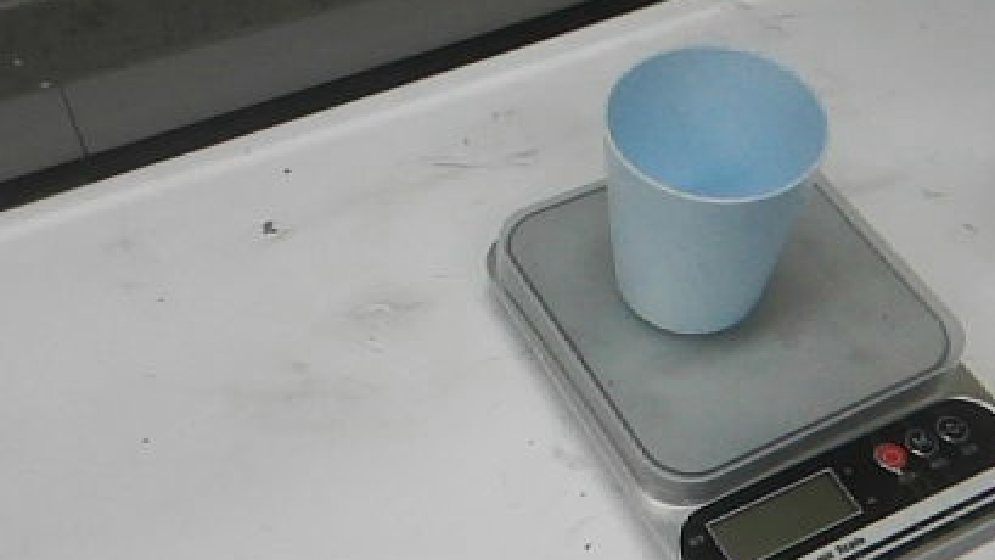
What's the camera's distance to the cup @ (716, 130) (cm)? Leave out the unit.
43.0
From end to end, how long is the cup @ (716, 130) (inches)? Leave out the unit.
3.9
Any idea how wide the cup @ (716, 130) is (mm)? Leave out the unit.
64
